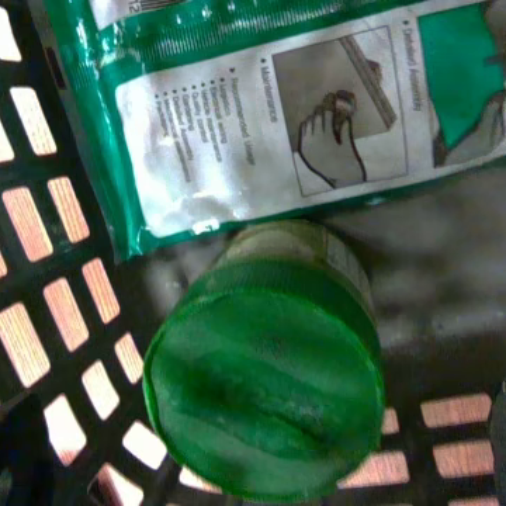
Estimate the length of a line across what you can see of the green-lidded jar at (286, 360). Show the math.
Real span: about 6.5 cm
Endpoints: (144, 381), (379, 348)
Span in the image = sqrt((379 - 144)^2 + (381 - 348)^2) = 237 px
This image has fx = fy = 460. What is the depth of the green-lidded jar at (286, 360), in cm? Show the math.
Distance = focal length * real span / span in the image = 460 * 6.5 / 237 = 12.6 cm
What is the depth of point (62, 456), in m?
0.15
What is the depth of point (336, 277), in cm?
13.5
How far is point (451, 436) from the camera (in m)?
0.17
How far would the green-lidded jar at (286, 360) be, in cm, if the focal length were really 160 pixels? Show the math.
Distance = focal length * real span / span in the image = 160 * 6.5 / 237 = 4.4 cm
